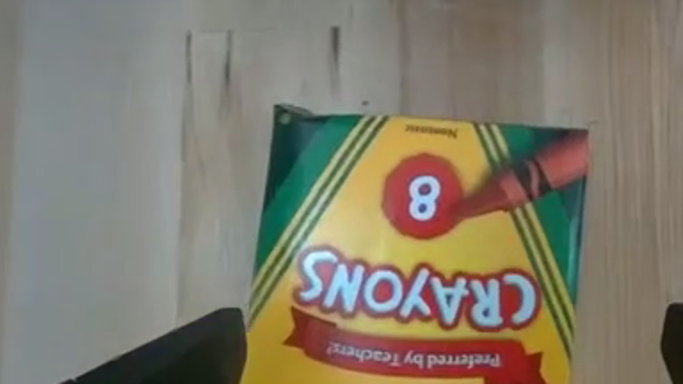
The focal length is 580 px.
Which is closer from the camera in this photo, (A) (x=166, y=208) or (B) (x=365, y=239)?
(B) (x=365, y=239)

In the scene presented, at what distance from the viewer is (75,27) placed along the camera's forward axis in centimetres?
15.7

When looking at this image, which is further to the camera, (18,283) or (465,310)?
(18,283)

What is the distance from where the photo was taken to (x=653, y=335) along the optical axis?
12.1cm

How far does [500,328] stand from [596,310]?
0.03 meters

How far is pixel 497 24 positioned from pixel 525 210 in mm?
48

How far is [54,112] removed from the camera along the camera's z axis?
15.5cm

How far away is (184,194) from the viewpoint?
0.477 feet

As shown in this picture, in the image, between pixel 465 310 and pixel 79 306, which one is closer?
pixel 465 310

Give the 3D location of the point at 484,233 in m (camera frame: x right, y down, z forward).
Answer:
(0.031, 0.009, 0.120)

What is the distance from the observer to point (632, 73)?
131mm

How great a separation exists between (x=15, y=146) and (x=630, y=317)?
15.5cm

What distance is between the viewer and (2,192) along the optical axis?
0.504ft

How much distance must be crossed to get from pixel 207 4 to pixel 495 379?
0.11 metres

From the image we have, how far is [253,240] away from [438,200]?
0.152 feet

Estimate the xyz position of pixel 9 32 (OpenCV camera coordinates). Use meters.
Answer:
(-0.084, -0.040, 0.160)

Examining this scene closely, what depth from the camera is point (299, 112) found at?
139mm

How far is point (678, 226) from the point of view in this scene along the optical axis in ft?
0.41

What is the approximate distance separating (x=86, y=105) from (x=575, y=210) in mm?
121

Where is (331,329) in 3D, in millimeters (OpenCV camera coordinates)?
(-2, 30, 123)

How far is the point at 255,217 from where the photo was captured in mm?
141
